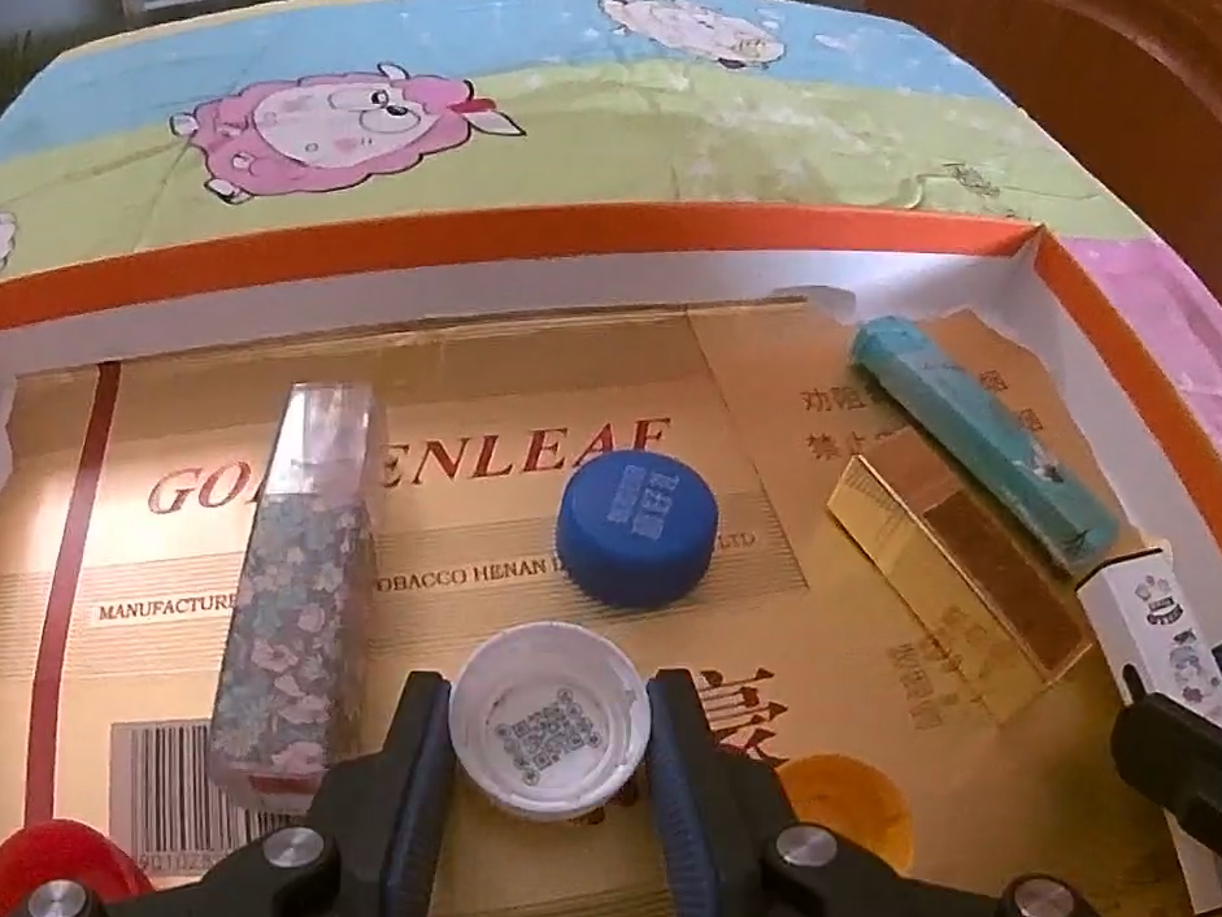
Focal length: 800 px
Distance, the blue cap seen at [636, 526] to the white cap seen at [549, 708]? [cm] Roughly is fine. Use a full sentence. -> The blue cap seen at [636, 526] and the white cap seen at [549, 708] are 4 cm apart.
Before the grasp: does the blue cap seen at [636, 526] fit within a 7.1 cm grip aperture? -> Yes.
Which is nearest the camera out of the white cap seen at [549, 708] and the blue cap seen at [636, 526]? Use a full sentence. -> Weighing the white cap seen at [549, 708] against the blue cap seen at [636, 526] for camera distance, the nearer is the white cap.
